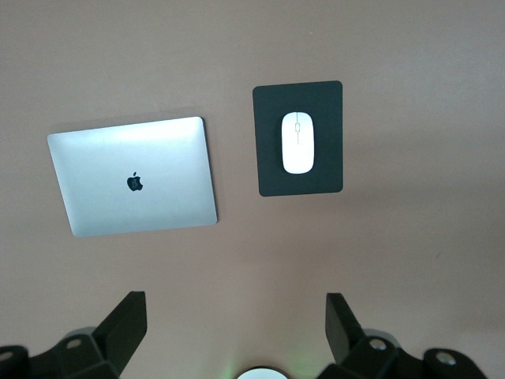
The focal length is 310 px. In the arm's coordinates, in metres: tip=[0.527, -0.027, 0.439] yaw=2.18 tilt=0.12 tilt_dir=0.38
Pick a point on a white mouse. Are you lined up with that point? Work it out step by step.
White mouse: pixel (297, 122)
Where the gripper would land: (255, 178)
Gap right in the picture ≈ 0.078 m
Gap up in the picture ≈ 0.104 m
Picture right, in the arm's axes = (cos(yaw), sin(yaw)) = (cos(2.18), sin(2.18)) = (-0.572, 0.820)
Picture up, in the arm's axes = (-sin(yaw), cos(yaw)) = (-0.820, -0.572)
Move = gap right × picture right + gap up × picture up = 0.078 × (-0.572, 0.820) + 0.104 × (-0.820, -0.572) = (-0.130, 0.004) m
New position = tip + move = (0.527, -0.027) + (-0.130, 0.004) = (0.397, -0.023) m
Distance to move = √((-0.130)² + 0.004²) = 0.130 m
Lined up (within 0.02 m)? 0.130 ≥ 0.02, so no
